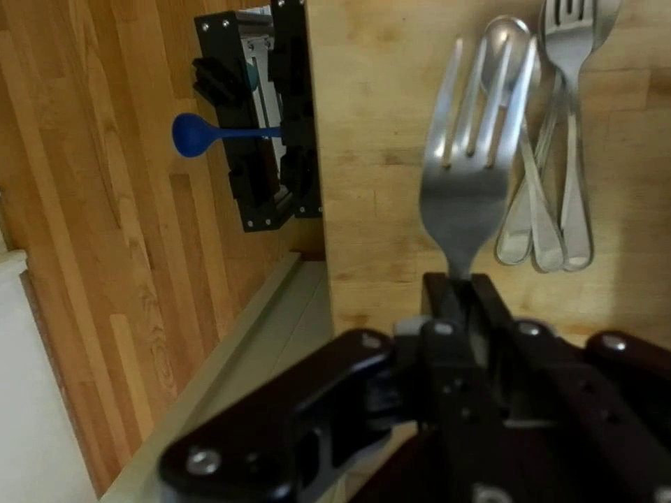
Operator: The surface at (159,333) or the fork at (465,192), which one's closer?
A) the fork at (465,192)
B) the surface at (159,333)
Robot: A
Operator: Is it the case that the surface at (125,61) is closer to the camera than the surface at (391,305)?
A) Yes
B) No
Robot: B
Operator: At what distance from the camera does the surface at (352,107) appear?
A) 2.344 meters
B) 0.335 meters
C) 1.226 meters
D) 0.641 meters
Robot: B
Operator: The fork at (465,192) to the surface at (391,305), how far?
A) 0.114 meters
B) 0.228 meters
C) 0.459 meters
Robot: B
Operator: In three-dimensional space, how far apart are the surface at (110,46) and the surface at (570,404)?
A) 0.710 meters
B) 1.422 meters
Robot: B
Operator: Is the surface at (570,404) farther from the camera than the surface at (110,46), or is it the other way around?
A) the surface at (110,46)
B) the surface at (570,404)
Robot: A
